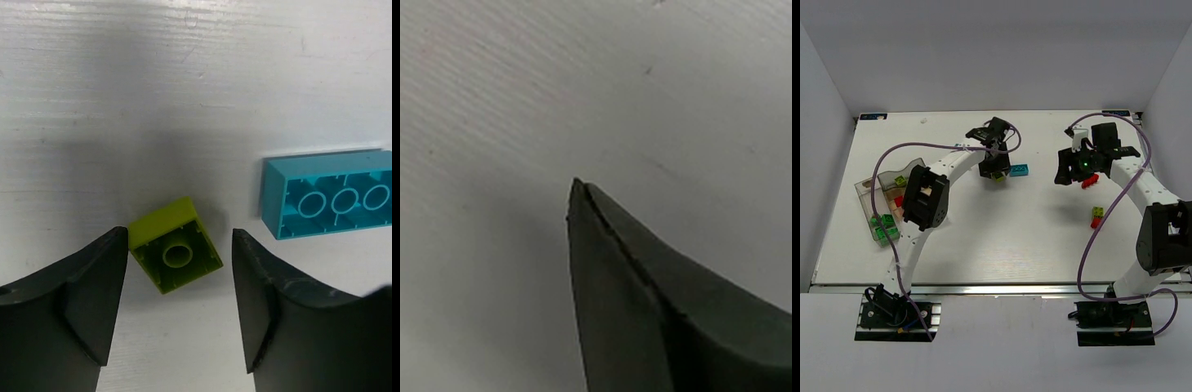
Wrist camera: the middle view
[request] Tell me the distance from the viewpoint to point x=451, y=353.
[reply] 0.284 metres
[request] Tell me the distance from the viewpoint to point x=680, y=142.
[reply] 0.251 metres
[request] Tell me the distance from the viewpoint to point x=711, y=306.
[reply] 0.092 metres
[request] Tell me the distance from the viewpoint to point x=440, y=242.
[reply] 0.271 metres
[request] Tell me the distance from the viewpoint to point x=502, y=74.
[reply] 0.251 metres
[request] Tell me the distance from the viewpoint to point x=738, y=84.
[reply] 0.243 metres
